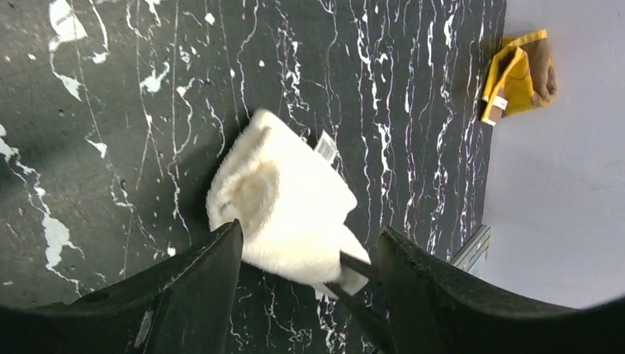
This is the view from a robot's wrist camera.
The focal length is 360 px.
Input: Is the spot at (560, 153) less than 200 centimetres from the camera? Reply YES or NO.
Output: YES.
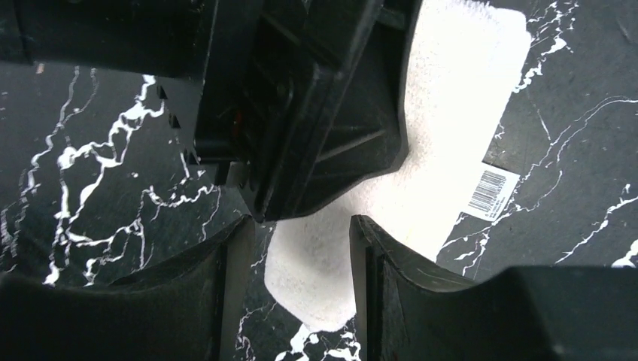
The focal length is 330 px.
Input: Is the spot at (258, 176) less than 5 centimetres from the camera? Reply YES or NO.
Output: NO.
